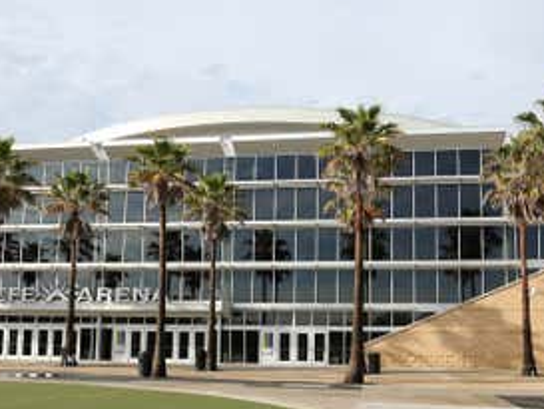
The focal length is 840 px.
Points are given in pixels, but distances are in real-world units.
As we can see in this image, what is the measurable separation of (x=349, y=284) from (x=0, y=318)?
2538 centimetres

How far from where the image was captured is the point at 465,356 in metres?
46.8

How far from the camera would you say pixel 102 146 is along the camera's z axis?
61184 millimetres

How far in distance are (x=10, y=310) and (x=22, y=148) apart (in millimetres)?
11880

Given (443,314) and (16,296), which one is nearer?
(443,314)

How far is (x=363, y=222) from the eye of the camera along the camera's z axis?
3776 centimetres

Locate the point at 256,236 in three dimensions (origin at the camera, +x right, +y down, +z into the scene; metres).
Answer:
(-1.09, 2.19, 58.19)

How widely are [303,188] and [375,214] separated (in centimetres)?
2058

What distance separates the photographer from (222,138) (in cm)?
5815

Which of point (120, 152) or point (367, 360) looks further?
point (120, 152)

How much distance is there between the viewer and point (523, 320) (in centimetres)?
4351

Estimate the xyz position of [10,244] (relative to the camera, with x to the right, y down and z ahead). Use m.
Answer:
(-19.26, 2.93, 62.83)

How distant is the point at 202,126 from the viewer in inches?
2677

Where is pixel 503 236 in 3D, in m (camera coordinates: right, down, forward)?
(14.96, 2.06, 54.33)

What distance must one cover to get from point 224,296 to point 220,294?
1.38 ft

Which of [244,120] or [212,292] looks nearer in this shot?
[212,292]

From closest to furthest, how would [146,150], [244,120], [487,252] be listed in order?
1. [146,150]
2. [487,252]
3. [244,120]

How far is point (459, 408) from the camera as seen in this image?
2359 cm

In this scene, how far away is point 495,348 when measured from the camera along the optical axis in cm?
4664

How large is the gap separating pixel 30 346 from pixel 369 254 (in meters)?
24.8

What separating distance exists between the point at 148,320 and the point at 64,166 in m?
14.0

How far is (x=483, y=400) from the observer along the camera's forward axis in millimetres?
26418

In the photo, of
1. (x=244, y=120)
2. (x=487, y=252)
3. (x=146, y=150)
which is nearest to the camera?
(x=146, y=150)
